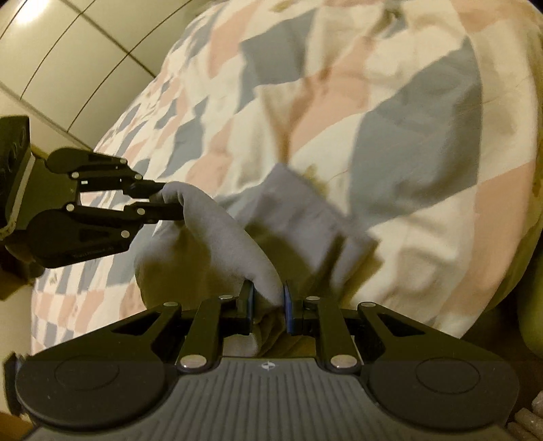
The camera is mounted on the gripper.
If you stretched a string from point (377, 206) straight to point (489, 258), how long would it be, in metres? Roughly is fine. Approximately 0.11 metres.
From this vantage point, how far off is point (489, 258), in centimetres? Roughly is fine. Approximately 14 centimetres.
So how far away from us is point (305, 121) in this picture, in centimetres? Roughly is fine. Approximately 28 centimetres.
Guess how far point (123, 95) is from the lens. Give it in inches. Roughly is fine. Approximately 63 inches.
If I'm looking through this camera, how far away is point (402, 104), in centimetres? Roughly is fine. Approximately 18 centimetres.
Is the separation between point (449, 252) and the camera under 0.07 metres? Nope.
